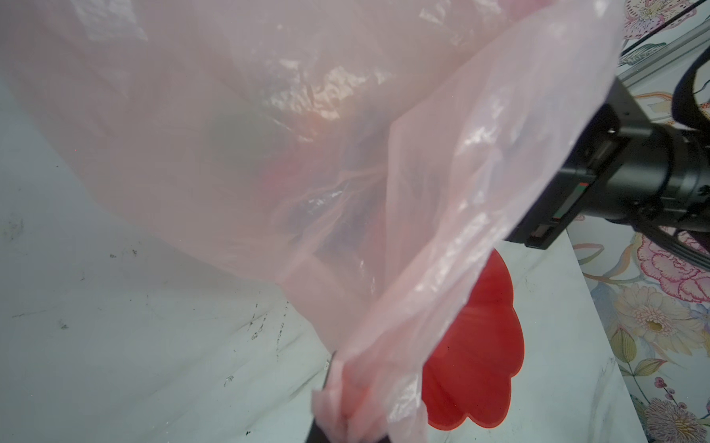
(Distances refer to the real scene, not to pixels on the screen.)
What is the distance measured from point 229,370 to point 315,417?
18.5 centimetres

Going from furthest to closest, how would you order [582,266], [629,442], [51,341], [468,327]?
[582,266], [629,442], [468,327], [51,341]

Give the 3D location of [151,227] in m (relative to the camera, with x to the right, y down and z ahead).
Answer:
(-0.172, 0.005, 0.221)

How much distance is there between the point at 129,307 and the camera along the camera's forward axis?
196 millimetres

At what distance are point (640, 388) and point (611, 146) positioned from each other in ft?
2.572

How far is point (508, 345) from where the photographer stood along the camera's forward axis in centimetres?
34.8

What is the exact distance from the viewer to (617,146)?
13.2 centimetres

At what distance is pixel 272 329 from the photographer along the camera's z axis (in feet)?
0.801

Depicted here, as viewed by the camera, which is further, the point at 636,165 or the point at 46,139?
the point at 46,139

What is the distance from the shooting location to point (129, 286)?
20.0 centimetres

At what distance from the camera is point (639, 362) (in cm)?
61.5

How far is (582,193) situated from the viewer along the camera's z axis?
0.154m

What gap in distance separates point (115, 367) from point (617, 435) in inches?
29.21

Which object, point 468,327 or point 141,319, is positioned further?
point 468,327

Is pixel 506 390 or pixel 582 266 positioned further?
pixel 582 266

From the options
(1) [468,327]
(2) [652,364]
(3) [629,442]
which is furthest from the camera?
(2) [652,364]

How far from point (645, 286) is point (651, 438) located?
288mm

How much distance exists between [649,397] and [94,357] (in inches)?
37.25

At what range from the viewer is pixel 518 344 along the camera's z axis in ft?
1.137

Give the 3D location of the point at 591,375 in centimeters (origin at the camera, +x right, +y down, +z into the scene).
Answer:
(43.8, 26.7, 51.2)

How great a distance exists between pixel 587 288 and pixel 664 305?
0.134 m

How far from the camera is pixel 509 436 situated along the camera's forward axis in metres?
0.354

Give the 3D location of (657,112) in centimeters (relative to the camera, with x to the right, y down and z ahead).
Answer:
(72.0, -24.4, 64.9)
